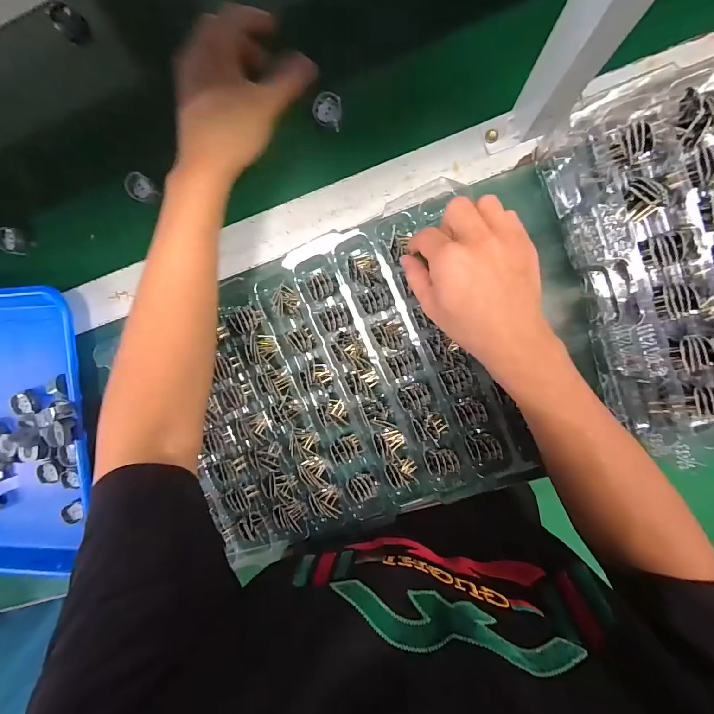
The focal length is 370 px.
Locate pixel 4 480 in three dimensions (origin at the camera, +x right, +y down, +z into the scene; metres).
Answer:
(-0.427, 0.150, 0.448)

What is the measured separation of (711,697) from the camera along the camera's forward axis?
0.630 feet

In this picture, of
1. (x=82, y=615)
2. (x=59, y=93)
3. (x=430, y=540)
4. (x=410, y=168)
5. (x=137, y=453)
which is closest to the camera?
(x=82, y=615)

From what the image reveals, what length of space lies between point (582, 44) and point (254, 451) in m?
0.409

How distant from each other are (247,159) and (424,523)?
17.04 inches

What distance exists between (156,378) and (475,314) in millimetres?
240

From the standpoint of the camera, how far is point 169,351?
28.8 centimetres

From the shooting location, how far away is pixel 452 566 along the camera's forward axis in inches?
12.71

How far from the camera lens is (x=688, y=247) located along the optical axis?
0.274 meters

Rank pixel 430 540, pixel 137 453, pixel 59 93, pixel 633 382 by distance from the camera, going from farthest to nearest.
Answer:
pixel 59 93, pixel 430 540, pixel 633 382, pixel 137 453

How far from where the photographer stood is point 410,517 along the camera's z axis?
455 mm

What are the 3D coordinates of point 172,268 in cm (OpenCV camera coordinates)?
(-14.5, -6.9, 29.1)

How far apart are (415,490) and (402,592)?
11.6 cm

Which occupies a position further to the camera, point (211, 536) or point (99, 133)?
point (99, 133)

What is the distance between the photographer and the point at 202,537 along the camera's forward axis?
0.918 feet

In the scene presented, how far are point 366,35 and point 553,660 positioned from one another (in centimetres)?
89.8

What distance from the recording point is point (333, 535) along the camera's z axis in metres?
0.376

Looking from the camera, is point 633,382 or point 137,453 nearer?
point 137,453

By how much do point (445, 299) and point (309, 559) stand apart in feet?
0.785

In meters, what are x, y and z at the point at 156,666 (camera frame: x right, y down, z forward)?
(-0.116, 0.179, 0.214)

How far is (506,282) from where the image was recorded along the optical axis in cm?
25.2

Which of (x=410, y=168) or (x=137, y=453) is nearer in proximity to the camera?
(x=137, y=453)

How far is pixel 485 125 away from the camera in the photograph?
1.139 ft
